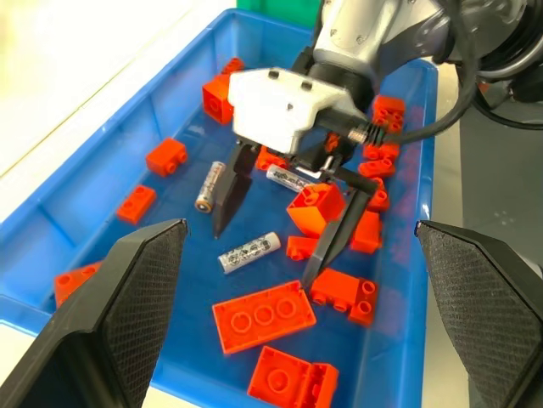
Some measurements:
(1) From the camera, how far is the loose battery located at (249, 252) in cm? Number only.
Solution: 23.9
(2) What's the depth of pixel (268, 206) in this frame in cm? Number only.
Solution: 27.1
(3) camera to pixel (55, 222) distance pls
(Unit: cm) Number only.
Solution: 20.2
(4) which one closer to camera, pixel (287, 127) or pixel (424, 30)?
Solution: pixel (287, 127)
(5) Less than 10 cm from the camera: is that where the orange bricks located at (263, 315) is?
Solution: nope
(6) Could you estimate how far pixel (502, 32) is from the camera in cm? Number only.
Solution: 21.2
